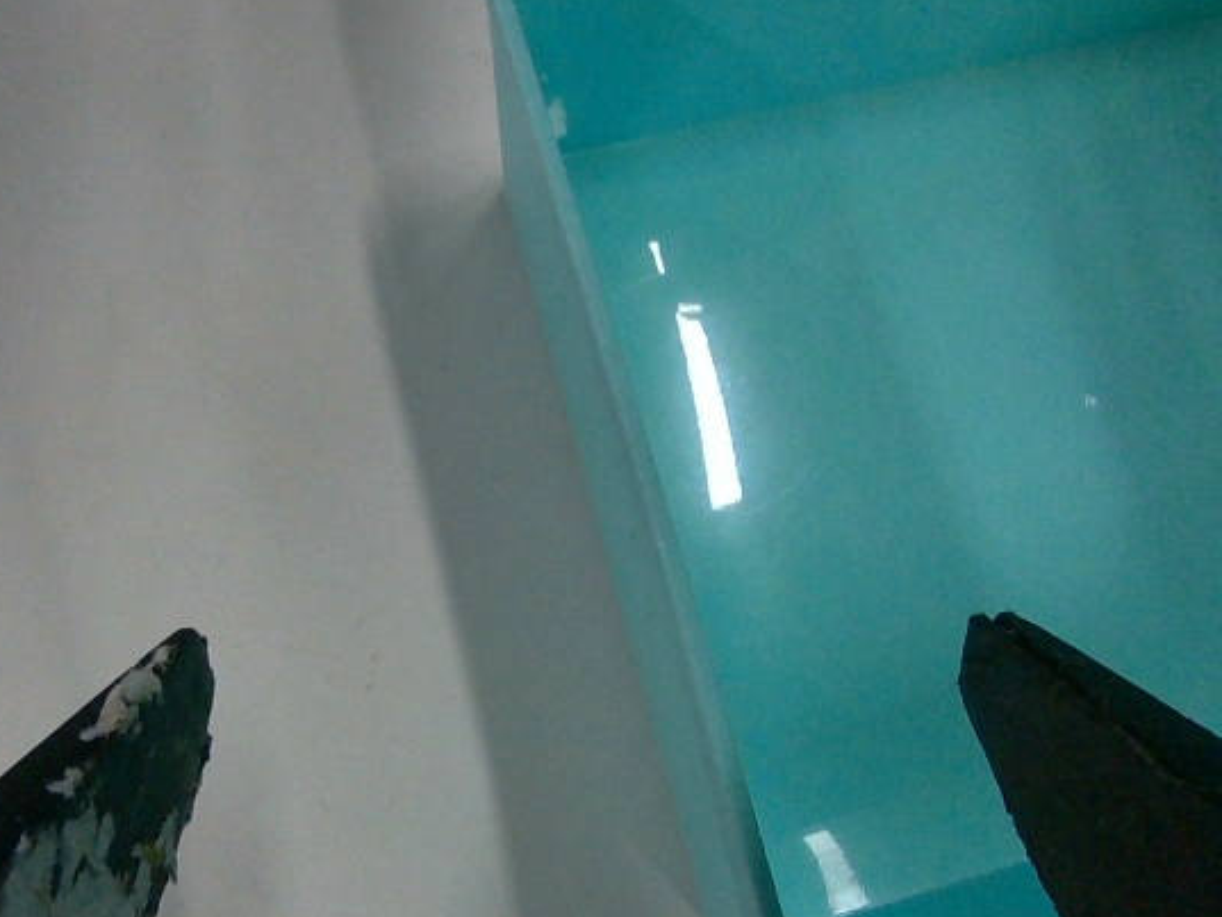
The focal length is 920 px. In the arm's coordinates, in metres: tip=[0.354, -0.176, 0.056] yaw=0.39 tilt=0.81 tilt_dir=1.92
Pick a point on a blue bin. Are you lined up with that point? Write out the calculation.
Blue bin: pixel (865, 155)
Spot straight below the gripper: (531, 685)
Offset right in the picture ≈ 0.104 m
Offset up in the picture ≈ 0.151 m
Picture right, in the arm's axes = (cos(yaw), sin(yaw)) = (cos(0.39), sin(0.39)) = (0.925, 0.380)
Picture up, in the arm's axes = (-sin(yaw), cos(yaw)) = (-0.380, 0.925)
Move = offset right × picture right + offset up × picture up = 0.104 × (0.925, 0.380) + 0.151 × (-0.380, 0.925) = (0.039, 0.179) m
Goal = tip + move = (0.354, -0.176) + (0.039, 0.179) = (0.393, 0.003) m
Distance to move = √(0.039² + 0.179²) = 0.183 m
Lined up (within 0.02 m)? 0.183 ≥ 0.02, so no
